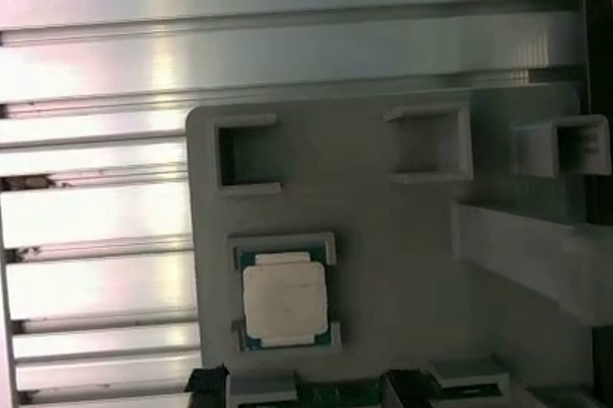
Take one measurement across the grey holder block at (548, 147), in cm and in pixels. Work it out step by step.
Real size ~ 4.6 cm
Endpoints: (513, 149), (609, 144)
Size in pixels = sqrt((609 - 513)**2 + (149 - 144)**2) = 96 px
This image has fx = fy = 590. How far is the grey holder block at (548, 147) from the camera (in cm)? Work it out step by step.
Depth = focal length * real size / size in pixels = 590 * 4.6 / 96 = 28.3 cm
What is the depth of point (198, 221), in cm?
31.6
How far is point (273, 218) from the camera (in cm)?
31.7
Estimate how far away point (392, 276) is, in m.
0.320
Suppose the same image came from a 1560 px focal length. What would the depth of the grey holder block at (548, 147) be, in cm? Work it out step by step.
Depth = focal length * real size / size in pixels = 1560 * 4.6 / 96 = 74.7 cm
